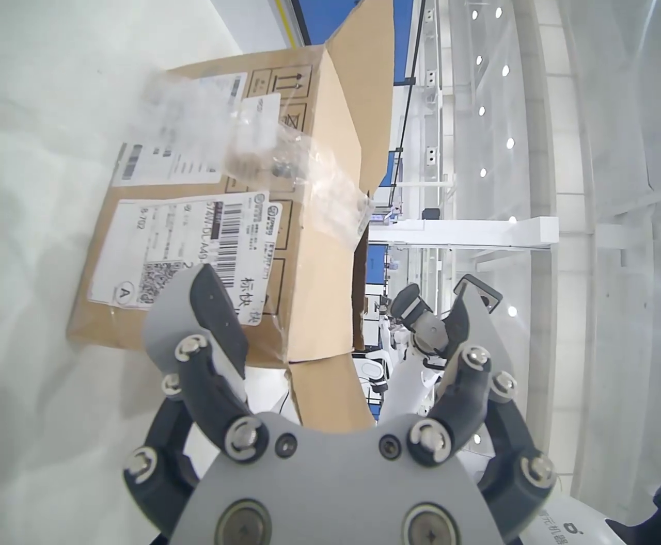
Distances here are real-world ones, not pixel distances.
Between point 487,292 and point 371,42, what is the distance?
1.164ft

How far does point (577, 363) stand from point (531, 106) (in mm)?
4818

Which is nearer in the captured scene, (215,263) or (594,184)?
(215,263)

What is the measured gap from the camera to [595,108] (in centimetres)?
359.8

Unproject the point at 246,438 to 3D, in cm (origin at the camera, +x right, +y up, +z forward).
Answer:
(-2.1, -3.9, 5.6)

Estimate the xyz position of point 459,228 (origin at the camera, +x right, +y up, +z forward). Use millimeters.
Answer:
(2762, 996, 5549)

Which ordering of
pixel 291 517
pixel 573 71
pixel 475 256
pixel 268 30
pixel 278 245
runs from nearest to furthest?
pixel 291 517
pixel 278 245
pixel 268 30
pixel 573 71
pixel 475 256

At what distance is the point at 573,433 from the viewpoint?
3.863 meters

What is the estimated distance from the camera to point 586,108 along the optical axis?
3.733 meters

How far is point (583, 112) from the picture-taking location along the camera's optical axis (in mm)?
3817

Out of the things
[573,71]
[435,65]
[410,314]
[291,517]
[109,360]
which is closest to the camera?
[291,517]

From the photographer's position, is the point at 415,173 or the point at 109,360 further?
the point at 415,173

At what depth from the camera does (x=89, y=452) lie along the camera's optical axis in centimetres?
16.8

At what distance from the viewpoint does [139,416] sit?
212 millimetres

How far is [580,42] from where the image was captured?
3.552m

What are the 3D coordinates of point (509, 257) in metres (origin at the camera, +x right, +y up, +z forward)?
(3.814, 0.335, 5.395)

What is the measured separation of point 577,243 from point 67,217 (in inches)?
233.68

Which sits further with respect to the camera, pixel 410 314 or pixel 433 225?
pixel 433 225

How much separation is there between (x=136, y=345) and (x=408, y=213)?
22.288ft

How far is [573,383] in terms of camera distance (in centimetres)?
396.2

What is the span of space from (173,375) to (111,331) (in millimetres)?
116

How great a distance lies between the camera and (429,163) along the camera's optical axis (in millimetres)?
5865

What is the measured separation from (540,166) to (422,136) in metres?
2.527
